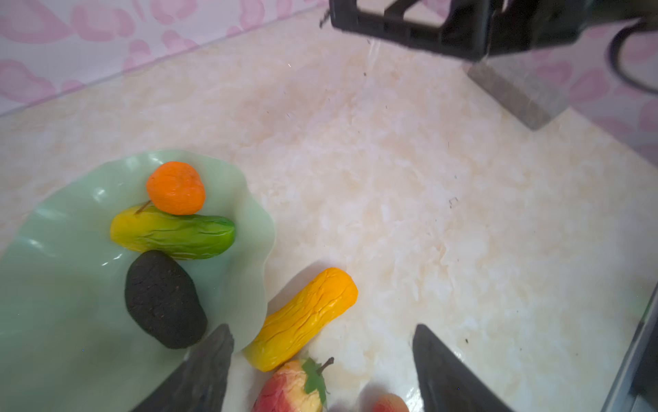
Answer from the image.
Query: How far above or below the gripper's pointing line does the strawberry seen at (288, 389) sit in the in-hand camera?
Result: 0.114 metres down
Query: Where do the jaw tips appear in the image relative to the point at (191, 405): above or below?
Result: Above
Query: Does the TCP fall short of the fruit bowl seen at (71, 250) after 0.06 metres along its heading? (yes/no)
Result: Yes
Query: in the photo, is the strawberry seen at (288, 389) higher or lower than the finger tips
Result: Lower
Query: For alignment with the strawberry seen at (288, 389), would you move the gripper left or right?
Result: Left
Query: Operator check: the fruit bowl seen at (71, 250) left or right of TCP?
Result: Left
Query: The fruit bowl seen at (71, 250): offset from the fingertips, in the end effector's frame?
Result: 0.235 metres left, 0.046 metres down and 0.119 metres forward
